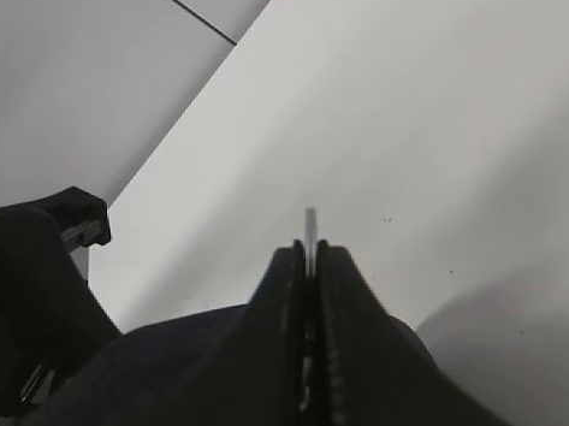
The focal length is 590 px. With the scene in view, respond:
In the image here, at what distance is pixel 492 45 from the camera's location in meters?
0.377

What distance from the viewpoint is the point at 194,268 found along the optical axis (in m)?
0.557

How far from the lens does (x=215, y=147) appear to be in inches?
25.63

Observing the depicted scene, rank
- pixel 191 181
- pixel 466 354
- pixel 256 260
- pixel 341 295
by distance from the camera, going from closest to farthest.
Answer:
pixel 341 295 → pixel 466 354 → pixel 256 260 → pixel 191 181

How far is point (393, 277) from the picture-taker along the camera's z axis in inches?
13.96

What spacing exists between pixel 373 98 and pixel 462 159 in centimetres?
12.5

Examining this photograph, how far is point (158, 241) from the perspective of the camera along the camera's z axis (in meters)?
0.650

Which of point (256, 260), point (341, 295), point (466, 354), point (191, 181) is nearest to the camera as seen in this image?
point (341, 295)

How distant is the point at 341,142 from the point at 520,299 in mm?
216

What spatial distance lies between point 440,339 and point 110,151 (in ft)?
2.078

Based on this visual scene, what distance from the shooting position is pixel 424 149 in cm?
38.4

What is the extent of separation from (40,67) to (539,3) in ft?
1.974

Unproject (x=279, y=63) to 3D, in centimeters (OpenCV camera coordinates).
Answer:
(-0.5, -16.1, 62.6)

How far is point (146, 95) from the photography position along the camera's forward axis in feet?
2.614

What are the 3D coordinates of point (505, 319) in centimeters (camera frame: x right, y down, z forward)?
(10.6, 5.1, 28.4)

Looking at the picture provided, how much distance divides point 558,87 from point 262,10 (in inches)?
20.65

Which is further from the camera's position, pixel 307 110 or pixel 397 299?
pixel 307 110

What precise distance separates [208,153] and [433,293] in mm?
389

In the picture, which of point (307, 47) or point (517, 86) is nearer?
point (517, 86)

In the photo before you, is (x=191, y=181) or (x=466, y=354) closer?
(x=466, y=354)

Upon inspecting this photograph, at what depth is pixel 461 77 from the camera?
0.386 meters

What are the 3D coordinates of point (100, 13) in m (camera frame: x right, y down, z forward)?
(-0.224, -0.243, 0.719)

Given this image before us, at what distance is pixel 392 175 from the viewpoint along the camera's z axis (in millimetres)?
397
